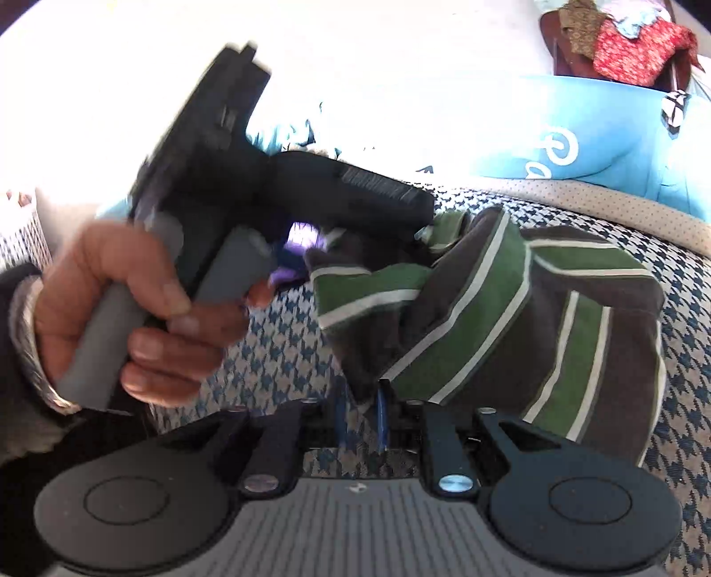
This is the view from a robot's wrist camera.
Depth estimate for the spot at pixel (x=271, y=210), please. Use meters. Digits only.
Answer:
0.164
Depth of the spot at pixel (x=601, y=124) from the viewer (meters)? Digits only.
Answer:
0.280
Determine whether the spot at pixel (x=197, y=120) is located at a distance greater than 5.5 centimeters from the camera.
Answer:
Yes.
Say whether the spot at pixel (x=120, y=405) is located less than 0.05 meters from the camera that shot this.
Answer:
No.
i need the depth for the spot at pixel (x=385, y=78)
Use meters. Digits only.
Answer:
0.804
